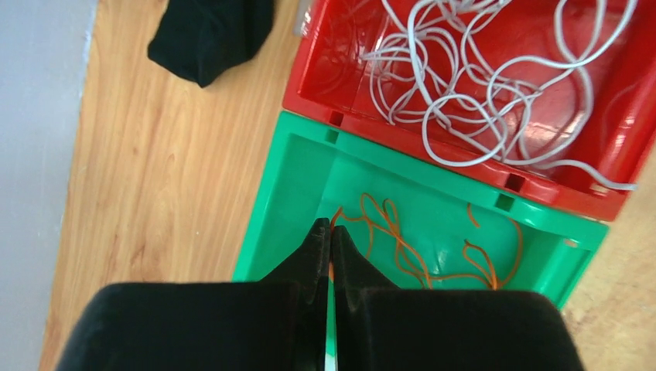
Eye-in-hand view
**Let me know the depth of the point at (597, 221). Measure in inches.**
6.5 inches

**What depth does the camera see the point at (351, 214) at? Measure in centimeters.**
25.6 centimeters

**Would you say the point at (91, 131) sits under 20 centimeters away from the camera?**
Nope

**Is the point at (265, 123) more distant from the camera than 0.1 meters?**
Yep

